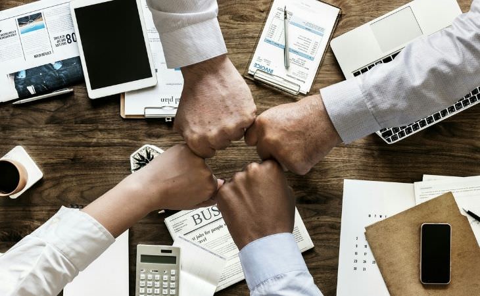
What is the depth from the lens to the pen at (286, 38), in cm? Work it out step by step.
Edge pixels: (286, 6), (286, 69)
Real size across the view ≈ 15.4 cm
Apparent size = 69 − 6 = 63 px
Focal length ≈ 510 px
Depth = focal length × real size / apparent size = 510 × 15.4 / 63 = 124.7 cm
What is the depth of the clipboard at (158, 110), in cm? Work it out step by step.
Edge pixels: (119, 102), (175, 116)
Real size across the view ≈ 14.2 cm
Apparent size = √((175 − 119)² + (116 − 102)²) = 58 px
Depth = focal length × real size / apparent size = 510 × 14.2 / 58 = 124.9 cm
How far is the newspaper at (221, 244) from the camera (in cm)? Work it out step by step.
Edge pixels: (164, 220), (312, 247)
Real size across the view ≈ 37.3 cm
Apparent size = √((312 − 164)² + (247 − 220)²) = 150 px
Depth = focal length × real size / apparent size = 510 × 37.3 / 150 = 126.8 cm
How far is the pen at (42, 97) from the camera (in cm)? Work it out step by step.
Edge pixels: (12, 103), (73, 89)
Real size across the view ≈ 15.9 cm
Apparent size = √((73 − 12)² + (103 − 89)²) = 63 px
Depth = focal length × real size / apparent size = 510 × 15.9 / 63 = 128.7 cm
